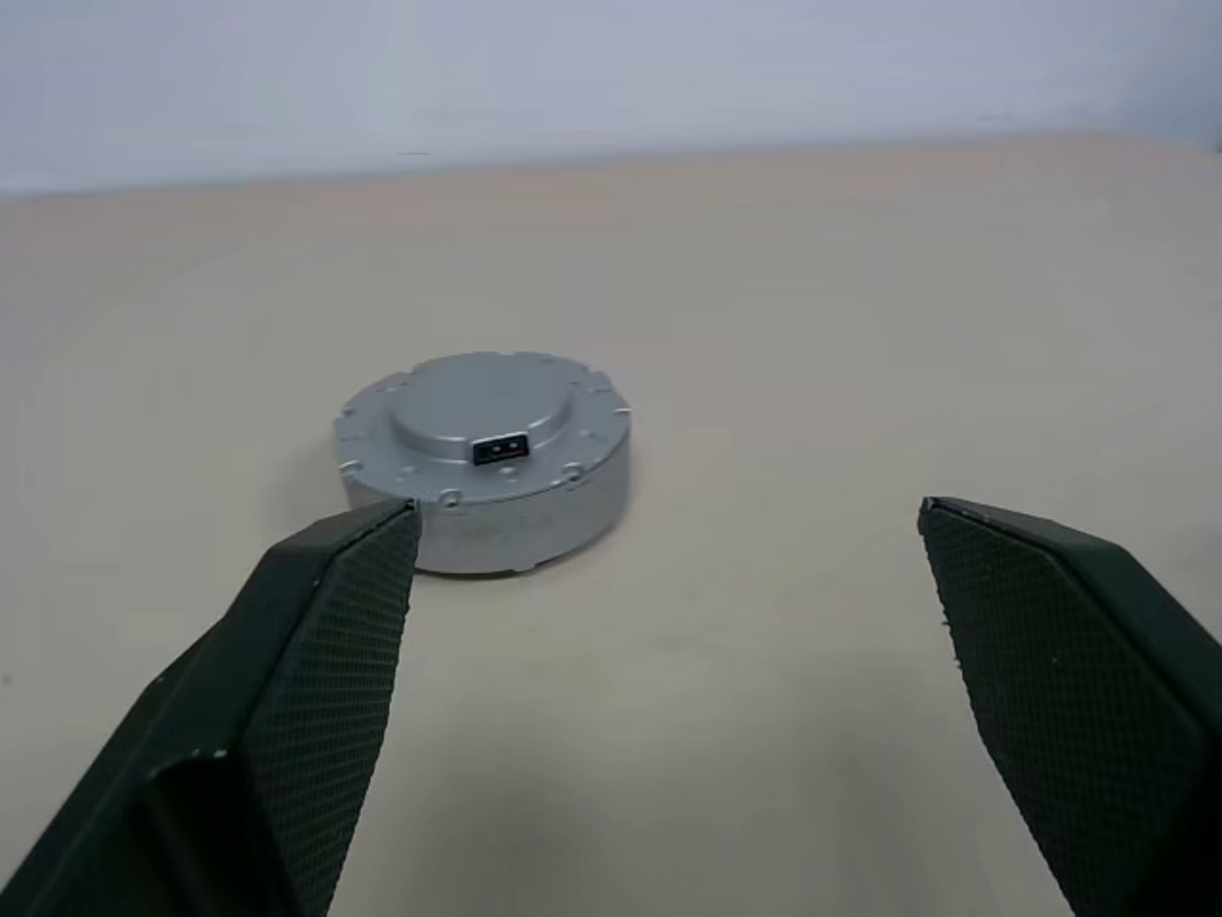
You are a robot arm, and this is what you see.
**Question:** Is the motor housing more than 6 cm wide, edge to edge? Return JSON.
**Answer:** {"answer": true}

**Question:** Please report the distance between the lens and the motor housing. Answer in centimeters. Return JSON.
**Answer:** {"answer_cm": 20.7}

